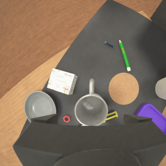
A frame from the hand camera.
### Looking at this photo, what's the depth of the surface at (99, 23)? (in cm) Just the number.
31.9

### How much distance separates the camera from the pen near (124, 56)? (in cm) Just the number.
29.2

### Would you say the bolt near (109, 44) sits under 20 cm away from the camera?
No.

### What's the spatial distance between the surface at (93, 50) and the box near (62, 81)? (in cm) Just the number.
13.9

### How much distance separates the camera from the mug near (91, 108)? (in cm) Just the number.
29.9

### Straight-line distance, the nut near (65, 119) to the surface at (42, 104)? (in cm) Just the number.
8.7

